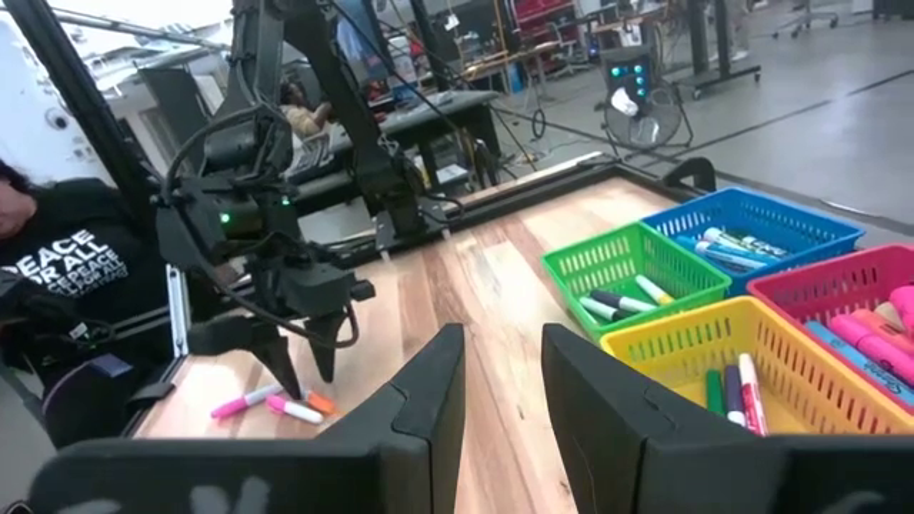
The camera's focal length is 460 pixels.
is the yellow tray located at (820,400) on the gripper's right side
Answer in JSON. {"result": true}
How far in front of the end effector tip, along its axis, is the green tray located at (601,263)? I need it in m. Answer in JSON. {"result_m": 0.356}
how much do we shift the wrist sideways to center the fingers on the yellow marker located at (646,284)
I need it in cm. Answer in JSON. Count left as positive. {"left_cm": -17.4}
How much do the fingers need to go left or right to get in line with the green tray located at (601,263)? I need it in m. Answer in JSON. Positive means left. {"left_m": -0.139}
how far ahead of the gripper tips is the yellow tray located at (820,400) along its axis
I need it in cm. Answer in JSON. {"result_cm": 12.7}
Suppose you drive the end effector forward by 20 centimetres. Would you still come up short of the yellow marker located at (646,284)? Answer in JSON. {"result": true}
